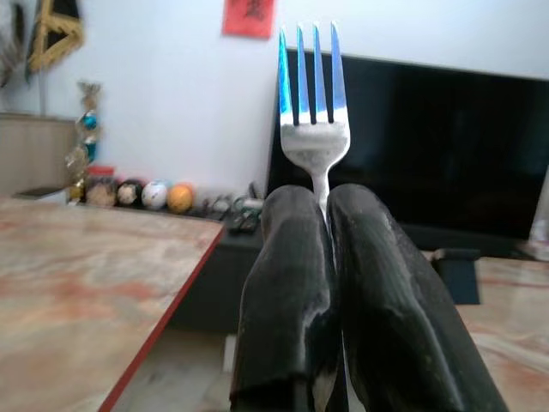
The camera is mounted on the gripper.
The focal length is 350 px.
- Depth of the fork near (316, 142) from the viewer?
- 118 mm
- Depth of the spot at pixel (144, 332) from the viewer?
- 373 mm
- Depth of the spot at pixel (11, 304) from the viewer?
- 399 mm
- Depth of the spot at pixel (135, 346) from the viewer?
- 350 mm
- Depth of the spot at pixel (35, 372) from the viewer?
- 302 mm
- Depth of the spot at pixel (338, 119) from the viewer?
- 119 mm
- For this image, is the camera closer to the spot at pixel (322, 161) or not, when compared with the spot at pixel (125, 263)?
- yes
